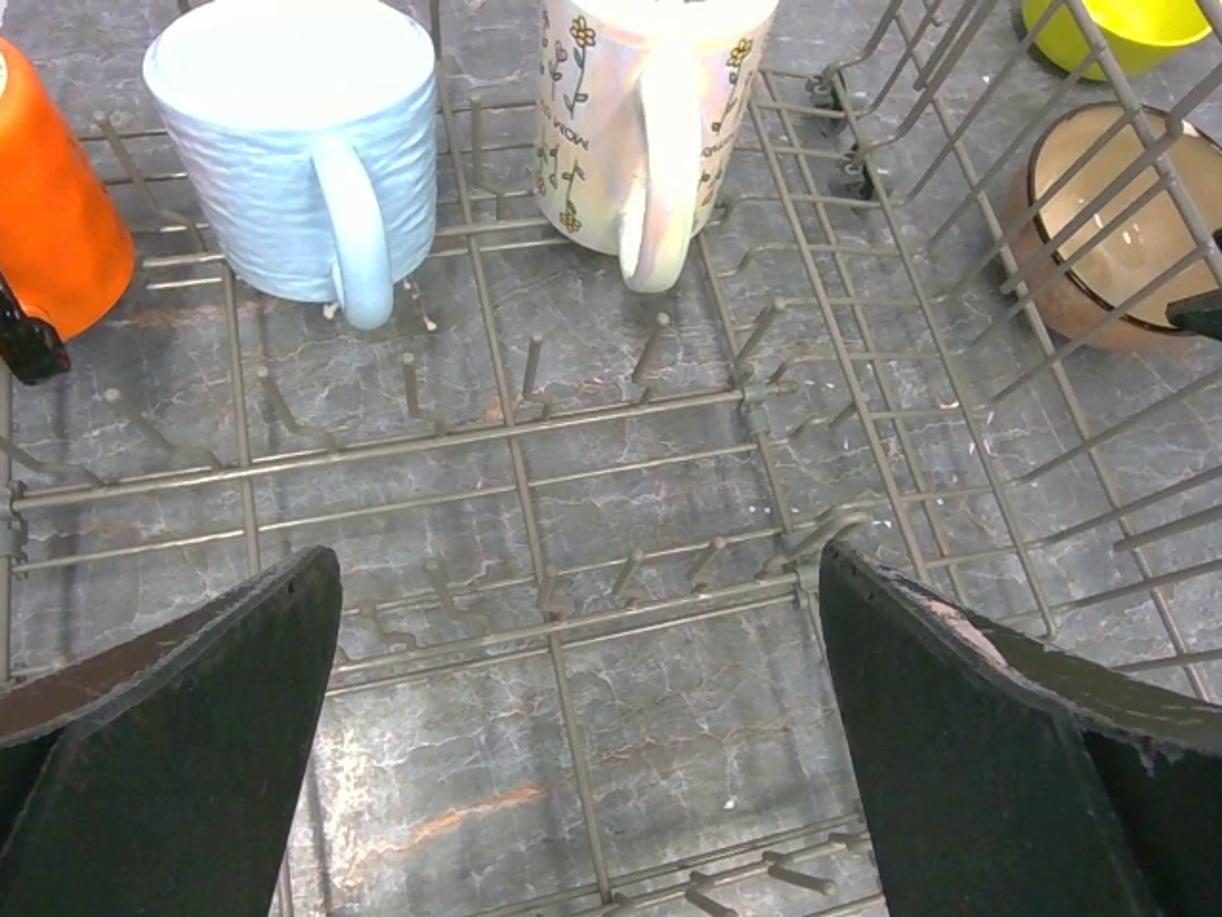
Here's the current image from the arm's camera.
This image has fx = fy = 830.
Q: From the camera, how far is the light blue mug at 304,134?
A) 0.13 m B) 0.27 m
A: B) 0.27 m
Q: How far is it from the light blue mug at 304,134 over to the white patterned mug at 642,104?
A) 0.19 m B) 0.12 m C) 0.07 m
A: B) 0.12 m
